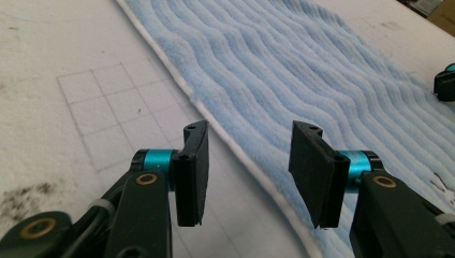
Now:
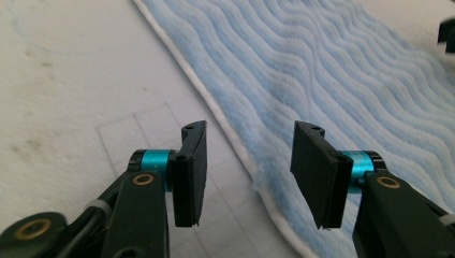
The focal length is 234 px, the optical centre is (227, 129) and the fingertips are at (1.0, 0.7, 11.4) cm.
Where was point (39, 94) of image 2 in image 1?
[5, 49]
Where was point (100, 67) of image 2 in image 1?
[63, 33]
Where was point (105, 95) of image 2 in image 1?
[66, 54]
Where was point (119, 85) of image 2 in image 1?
[80, 48]
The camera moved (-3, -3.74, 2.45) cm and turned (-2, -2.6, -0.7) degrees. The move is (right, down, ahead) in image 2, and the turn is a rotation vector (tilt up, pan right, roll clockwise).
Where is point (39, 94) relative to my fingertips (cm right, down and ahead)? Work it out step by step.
Same point in image 1: (5, 49)
Lens distortion: small
With the camera's turn undone = (5, 49) rotated by (2, 2.6, 0.7) degrees = (23, 41)
Shift in y = 41 − 94 = -53 px
Pixels from centre = 41 − 129 = -88 px
Depth = (focal length × move down − pixels from centre × move ahead) / shift = (234 × (-3.74) − (-88) × 2.45) / (-53) = (-875.16 − (-215.6)) / (-53) = -659.56 / (-53) = 12.4 cm
Right of the camera = (x − centre x) × depth / focal length = (39 − 227) × 12.4 / 234 = -10.0 cm
Down from the camera = (y − centre y) × depth / focal length = (94 − 129) × 12.4 / 234 = -1.9 cm
From the fingertips = (right, down, depth) − fingertips = (-10.0, -1.9, 12.4) − (1.0, 0.7, 11.4) = (-11.0, -2.6, 1.0) cm
If I closed now, would that point be between the fingertips? no
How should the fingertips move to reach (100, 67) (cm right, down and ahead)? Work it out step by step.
Same point in image 1: (63, 33)
Lens distortion: small
With the camera's turn undone = (63, 33) rotated by (2, 2.6, 0.7) degrees = (77, 24)
Shift in y = 24 − 67 = -43 px
Pixels from centre = 24 − 129 = -105 px
Depth = (focal length × move down − pixels from centre × move ahead) / shift = (234 × (-3.74) − (-105) × 2.45) / (-43) = (-875.16 − (-257.25)) / (-43) = -617.91 / (-43) = 14.4 cm
Right of the camera = (x − centre x) × depth / focal length = (100 − 227) × 14.4 / 234 = -7.8 cm
Down from the camera = (y − centre y) × depth / focal length = (67 − 129) × 14.4 / 234 = -3.8 cm
From the fingertips = (right, down, depth) − fingertips = (-7.8, -3.8, 14.4) − (1.0, 0.7, 11.4) = (-8.8, -4.5, 3.0) cm
If I closed now, would that point be between the fingertips? no
